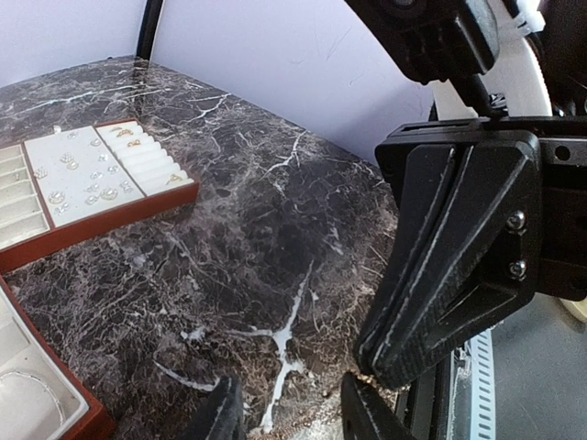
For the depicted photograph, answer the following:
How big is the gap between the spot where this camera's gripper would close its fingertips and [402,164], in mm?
96

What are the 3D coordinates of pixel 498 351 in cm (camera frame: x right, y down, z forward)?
(25.6, 15.7, 29.7)

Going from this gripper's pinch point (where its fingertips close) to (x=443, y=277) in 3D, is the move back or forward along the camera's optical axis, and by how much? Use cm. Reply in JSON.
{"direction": "back", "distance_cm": 1.7}

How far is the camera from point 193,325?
0.22 m

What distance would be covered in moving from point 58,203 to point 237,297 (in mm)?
176

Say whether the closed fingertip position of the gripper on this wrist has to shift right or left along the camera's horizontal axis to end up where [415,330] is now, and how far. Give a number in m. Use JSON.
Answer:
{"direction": "right", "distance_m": 0.031}

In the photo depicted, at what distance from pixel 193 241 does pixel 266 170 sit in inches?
6.72

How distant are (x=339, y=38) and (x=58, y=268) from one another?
58.4 centimetres

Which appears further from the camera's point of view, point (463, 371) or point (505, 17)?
point (463, 371)

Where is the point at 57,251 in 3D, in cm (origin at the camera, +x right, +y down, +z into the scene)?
(-19.0, 2.5, 21.4)

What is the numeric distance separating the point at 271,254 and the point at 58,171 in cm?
22.8

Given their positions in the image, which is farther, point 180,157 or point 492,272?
point 180,157

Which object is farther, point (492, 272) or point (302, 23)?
point (302, 23)

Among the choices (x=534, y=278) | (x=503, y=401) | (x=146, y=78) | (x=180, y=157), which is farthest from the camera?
(x=146, y=78)

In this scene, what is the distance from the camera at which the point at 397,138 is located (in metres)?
0.13

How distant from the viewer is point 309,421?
19.0 cm

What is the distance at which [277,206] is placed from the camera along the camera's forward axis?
1.188ft

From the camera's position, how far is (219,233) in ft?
0.98

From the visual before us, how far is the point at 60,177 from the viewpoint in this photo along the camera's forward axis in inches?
9.56

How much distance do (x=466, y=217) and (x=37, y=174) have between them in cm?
32.4

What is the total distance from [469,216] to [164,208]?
0.27 metres

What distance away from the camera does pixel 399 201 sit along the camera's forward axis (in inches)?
5.48

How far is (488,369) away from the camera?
0.27 metres

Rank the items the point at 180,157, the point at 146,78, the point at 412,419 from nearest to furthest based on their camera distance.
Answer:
the point at 412,419 → the point at 180,157 → the point at 146,78

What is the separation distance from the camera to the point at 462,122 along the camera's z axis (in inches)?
4.40

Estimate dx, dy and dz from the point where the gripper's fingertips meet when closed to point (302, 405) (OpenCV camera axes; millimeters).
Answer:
(9, 78, 106)

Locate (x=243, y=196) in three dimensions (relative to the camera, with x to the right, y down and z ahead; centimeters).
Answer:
(-4.8, -2.8, 35.6)
